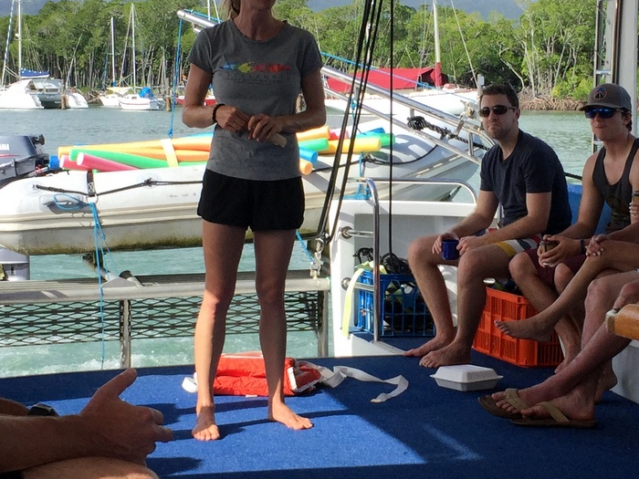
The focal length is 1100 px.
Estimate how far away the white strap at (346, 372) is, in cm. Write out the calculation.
Edge pixels: (315, 365), (407, 381)
Physical span ≈ 38.5 cm
Apparent span = √((407 - 315)² + (381 - 365)²) = 93 px
Distance = focal length · physical span / apparent span = 1100 · 38.5 / 93 = 455.4 cm
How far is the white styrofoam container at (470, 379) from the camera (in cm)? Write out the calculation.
Edge pixels: (436, 381), (501, 375)
Physical span ≈ 26.4 cm
Apparent span = √((501 - 436)² + (381 - 375)²) = 65 px
Distance = focal length · physical span / apparent span = 1100 · 26.4 / 65 = 446.8 cm
